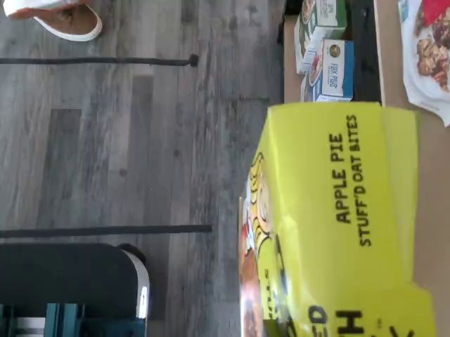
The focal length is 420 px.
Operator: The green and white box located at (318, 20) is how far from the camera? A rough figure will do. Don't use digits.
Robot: eight hundred fifty-seven millimetres
